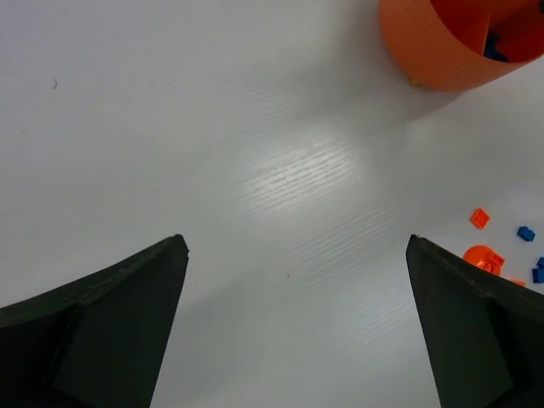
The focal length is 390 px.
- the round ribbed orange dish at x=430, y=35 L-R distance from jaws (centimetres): 10.5 to the right
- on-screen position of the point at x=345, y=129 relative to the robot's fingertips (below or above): above
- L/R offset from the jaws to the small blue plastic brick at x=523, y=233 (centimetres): 23.4 to the right
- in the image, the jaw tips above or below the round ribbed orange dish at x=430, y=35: below
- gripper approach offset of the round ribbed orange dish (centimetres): 21.9
